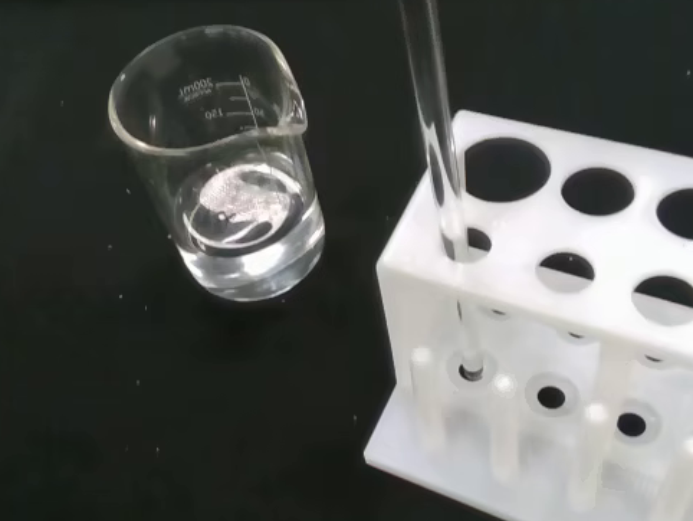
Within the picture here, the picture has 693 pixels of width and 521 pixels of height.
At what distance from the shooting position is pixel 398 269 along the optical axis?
0.270 m

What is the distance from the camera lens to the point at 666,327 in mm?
245

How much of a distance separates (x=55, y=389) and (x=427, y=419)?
16.2 centimetres

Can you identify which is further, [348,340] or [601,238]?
[348,340]

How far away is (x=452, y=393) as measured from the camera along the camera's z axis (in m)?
0.330

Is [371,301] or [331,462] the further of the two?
[371,301]

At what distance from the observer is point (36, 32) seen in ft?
1.669

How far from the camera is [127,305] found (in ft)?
1.262

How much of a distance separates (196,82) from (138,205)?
9.0cm

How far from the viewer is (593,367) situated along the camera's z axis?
1.082 ft

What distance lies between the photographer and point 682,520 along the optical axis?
0.282 meters

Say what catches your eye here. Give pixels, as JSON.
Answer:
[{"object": "beaker", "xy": [222, 169]}, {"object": "glass rod", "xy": [436, 154]}]

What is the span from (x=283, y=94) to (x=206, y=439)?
5.38 inches

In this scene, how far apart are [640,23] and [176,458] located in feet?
0.997

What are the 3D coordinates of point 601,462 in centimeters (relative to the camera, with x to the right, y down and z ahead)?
(8.0, 6.4, 28.2)

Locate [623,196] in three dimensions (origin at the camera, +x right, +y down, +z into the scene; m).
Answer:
(0.088, -0.020, 0.284)

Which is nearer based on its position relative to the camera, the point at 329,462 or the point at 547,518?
the point at 547,518

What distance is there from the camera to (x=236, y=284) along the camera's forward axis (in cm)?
36.7
